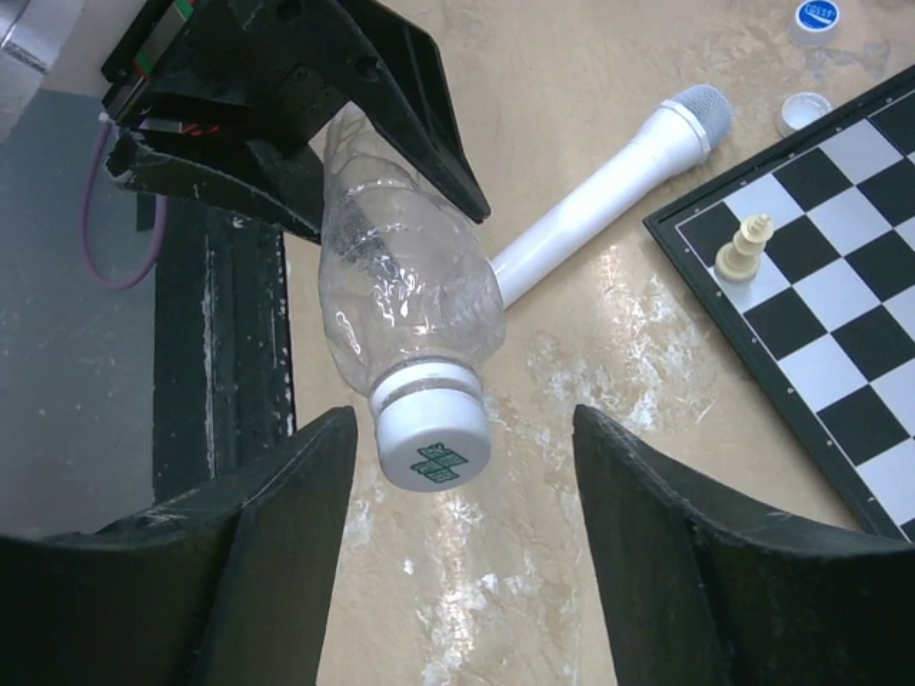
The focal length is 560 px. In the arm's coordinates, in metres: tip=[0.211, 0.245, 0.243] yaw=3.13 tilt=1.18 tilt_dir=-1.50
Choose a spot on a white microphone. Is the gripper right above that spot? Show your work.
White microphone: at (615, 172)
Spot straight below the gripper: (463, 419)
Gap right in the picture: about 0.063 m
Gap up in the picture: about 0.195 m
Picture right, in the arm's axes = (cos(yaw), sin(yaw)) = (cos(3.13), sin(3.13)) = (-1.000, 0.012)
Picture up, in the arm's axes = (-sin(yaw), cos(yaw)) = (-0.012, -1.000)
Move = gap right * picture right + gap up * picture up = 0.063 * (-1.000, 0.012) + 0.195 * (-0.012, -1.000) = (-0.065, -0.194) m
Target = tip + move = (0.211, 0.245) + (-0.065, -0.194) = (0.146, 0.051) m
Length of the move = sqrt((-0.065)^2 + (-0.194)^2) = 0.205 m
Lined up (within 0.02 m)? 0.205 >= 0.02, so no
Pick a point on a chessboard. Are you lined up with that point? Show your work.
Chessboard: at (844, 286)
Spot straight below the gripper: (463, 419)
Gap right in the picture: about 0.194 m
Gap up in the picture: about 0.109 m
Picture right, in the arm's axes = (cos(yaw), sin(yaw)) = (cos(3.13), sin(3.13)) = (-1.000, 0.012)
Picture up, in the arm's axes = (-sin(yaw), cos(yaw)) = (-0.012, -1.000)
Move = gap right * picture right + gap up * picture up = 0.194 * (-1.000, 0.012) + 0.109 * (-0.012, -1.000) = (-0.195, -0.107) m
Target = tip + move = (0.211, 0.245) + (-0.195, -0.107) = (0.016, 0.138) m
Length of the move = sqrt((-0.195)^2 + (-0.107)^2) = 0.222 m
Lined up (within 0.02 m)? 0.222 >= 0.02, so no
